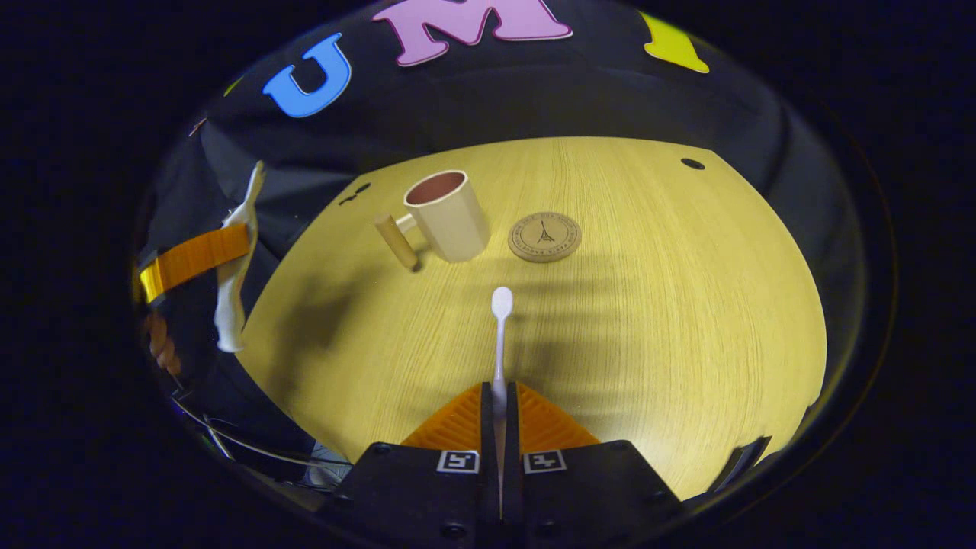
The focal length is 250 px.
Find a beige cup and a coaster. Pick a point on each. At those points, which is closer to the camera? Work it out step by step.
Beige cup: at (442, 204), depth ≈ 24.1 cm
Coaster: at (544, 237), depth ≈ 29.3 cm
Comparison: 24.1 < 29.3
Closer to the camera: beige cup
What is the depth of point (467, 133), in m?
0.500
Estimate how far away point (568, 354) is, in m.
0.203
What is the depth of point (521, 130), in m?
0.471
